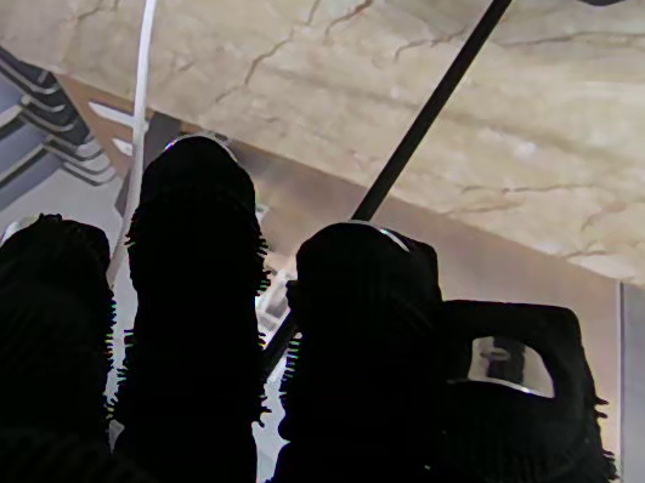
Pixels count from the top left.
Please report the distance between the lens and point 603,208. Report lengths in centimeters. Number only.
38.8
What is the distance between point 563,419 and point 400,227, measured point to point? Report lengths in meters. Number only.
0.453
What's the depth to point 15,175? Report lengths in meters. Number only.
0.805
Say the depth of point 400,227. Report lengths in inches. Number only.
21.6
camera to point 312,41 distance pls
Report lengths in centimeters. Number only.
39.3
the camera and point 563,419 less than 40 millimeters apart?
Nope.
